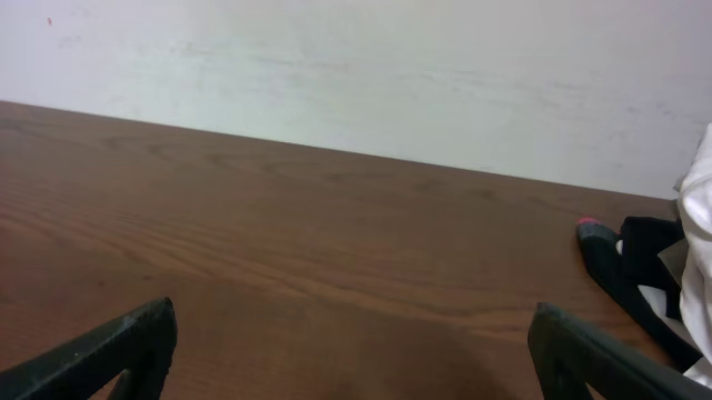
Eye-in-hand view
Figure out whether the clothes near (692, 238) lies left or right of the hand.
right

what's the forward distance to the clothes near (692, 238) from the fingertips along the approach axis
16.0 cm

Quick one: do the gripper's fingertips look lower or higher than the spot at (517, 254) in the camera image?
lower

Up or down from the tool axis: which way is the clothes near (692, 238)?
down

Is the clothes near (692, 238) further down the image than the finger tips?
no

